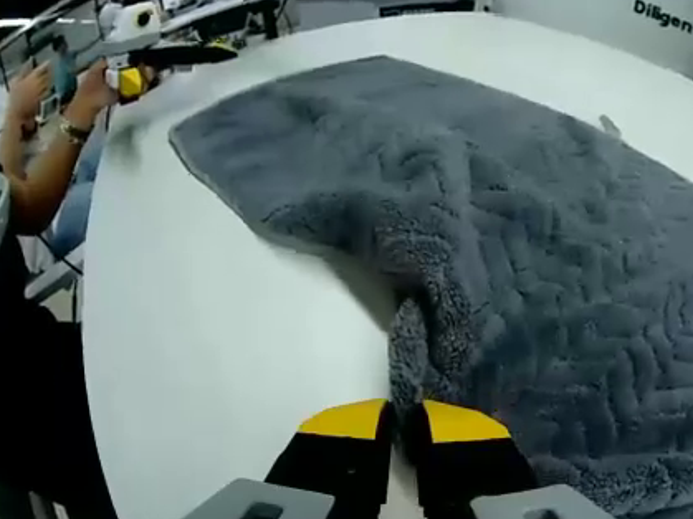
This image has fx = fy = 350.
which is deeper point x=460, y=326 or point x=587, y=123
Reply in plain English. It would be point x=587, y=123.
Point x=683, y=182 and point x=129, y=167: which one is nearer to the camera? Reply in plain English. Point x=683, y=182, I think.
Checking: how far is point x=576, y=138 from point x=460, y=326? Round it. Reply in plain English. Looks like 23 cm.
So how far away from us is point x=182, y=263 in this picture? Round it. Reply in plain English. It's 21 cm away.
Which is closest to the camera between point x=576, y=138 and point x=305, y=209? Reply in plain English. Point x=305, y=209.
